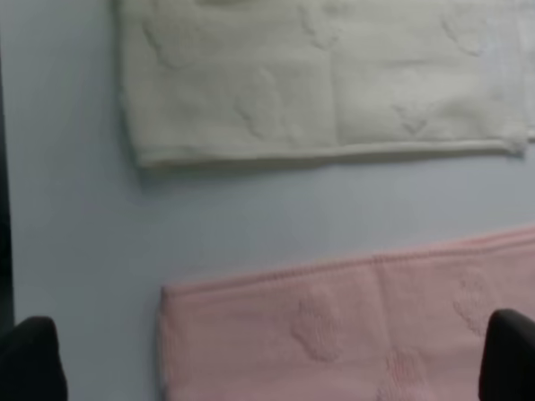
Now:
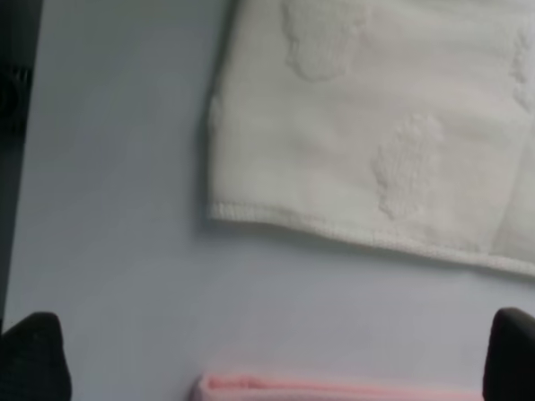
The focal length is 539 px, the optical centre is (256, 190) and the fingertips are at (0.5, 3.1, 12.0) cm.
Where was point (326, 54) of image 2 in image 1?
[182, 50]
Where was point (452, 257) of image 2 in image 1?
[314, 153]
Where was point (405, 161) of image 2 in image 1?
[257, 101]
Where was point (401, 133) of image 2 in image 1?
[248, 84]
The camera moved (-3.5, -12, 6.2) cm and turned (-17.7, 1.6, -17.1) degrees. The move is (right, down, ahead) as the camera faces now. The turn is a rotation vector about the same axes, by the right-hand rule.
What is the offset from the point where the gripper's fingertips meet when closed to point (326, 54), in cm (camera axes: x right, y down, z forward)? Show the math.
Same point in image 1: (182, 50)
Lens distortion: small
With the camera's turn undone = (182, 50) rotated by (17.7, -1.6, 17.1) degrees = (233, -170)
Parallax in y = -170 - 54 = -224 px
Pixels from centre = -170 - 190 = -360 px
Depth = (focal length * move down - pixels from centre * move ahead) / parallax = (539 * (-12) - (-360) * 6.2) / (-224) = (-6468 - (-2232)) / (-224) = -4236 / (-224) = 18.9 cm
Right of the camera = (x - centre x) * depth / focal length = (326 - 256) * 18.9 / 539 = 2.5 cm
Down from the camera = (y - centre y) * depth / focal length = (54 - 190) * 18.9 / 539 = -4.8 cm
From the fingertips = (right, down, depth) - fingertips = (2.5, -4.8, 18.9) - (0.5, 3.1, 12.0) = (2.0, -7.9, 6.9) cm
Between the fingers? no
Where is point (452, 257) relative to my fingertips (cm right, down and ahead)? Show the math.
Same point in image 1: (314, 153)
Lens distortion: small
With the camera's turn undone = (314, 153) rotated by (17.7, -1.6, 17.1) degrees = (337, -2)
Parallax in y = -2 - 257 = -259 px
Pixels from centre = -2 - 190 = -192 px
Depth = (focal length * move down - pixels from centre * move ahead) / parallax = (539 * (-12) - (-192) * 6.2) / (-259) = (-6468 - (-1190.4)) / (-259) = -5277.6 / (-259) = 20.4 cm
Right of the camera = (x - centre x) * depth / focal length = (452 - 256) * 20.4 / 539 = 7.4 cm
Down from the camera = (y - centre y) * depth / focal length = (257 - 190) * 20.4 / 539 = 2.5 cm
From the fingertips = (right, down, depth) - fingertips = (7.4, 2.5, 20.4) - (0.5, 3.1, 12.0) = (6.9, -0.6, 8.4) cm
Between the fingers? no
